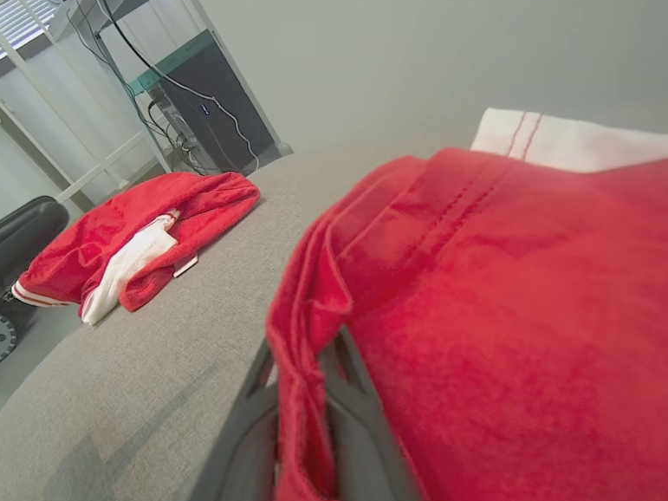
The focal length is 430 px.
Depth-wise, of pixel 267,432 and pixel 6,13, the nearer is pixel 267,432.
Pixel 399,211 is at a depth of twelve centimetres.
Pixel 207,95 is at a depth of one hundred sixty-seven centimetres.
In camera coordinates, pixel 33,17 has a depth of two hundred six centimetres.
